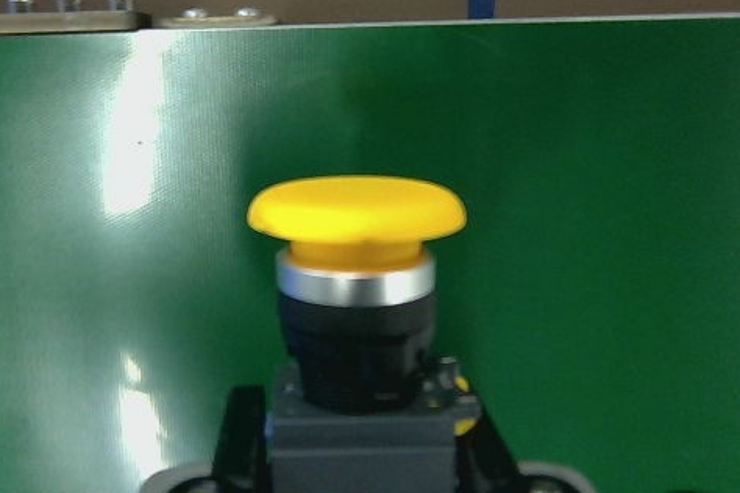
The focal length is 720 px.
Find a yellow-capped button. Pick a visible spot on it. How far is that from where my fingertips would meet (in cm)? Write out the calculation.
Where the fingertips would meet: at (363, 427), depth ≈ 16.0 cm
Yellow-capped button: at (350, 223), depth ≈ 12.8 cm
Forward = object depth - fingertip depth = 12.8 - 16.0 = -3.2 cm
Right of the fingertips ≈ -0.5 cm
Down from the fingertips ≈ -4.8 cm
Straight-line distance = √(forward² + right² + down²) = √((-3.2)² + (-0.5)² + (-4.8)²) = 5.8 cm
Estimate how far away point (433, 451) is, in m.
0.12
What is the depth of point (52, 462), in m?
0.22
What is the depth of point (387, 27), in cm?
20.2
